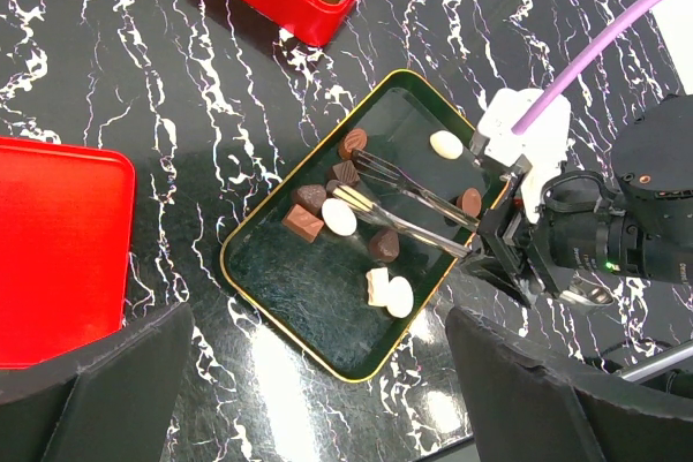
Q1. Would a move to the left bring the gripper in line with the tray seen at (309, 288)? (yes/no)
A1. Yes

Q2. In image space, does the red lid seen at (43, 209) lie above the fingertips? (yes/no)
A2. Yes

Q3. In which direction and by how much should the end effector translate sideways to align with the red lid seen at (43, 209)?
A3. 9.3 inches left

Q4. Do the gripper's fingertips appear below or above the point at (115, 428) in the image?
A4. Above

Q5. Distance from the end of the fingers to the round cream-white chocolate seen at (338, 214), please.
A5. Around 11.6 inches

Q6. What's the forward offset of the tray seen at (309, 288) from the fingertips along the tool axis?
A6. Around 6.8 inches

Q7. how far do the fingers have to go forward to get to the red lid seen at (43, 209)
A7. Around 7.5 inches

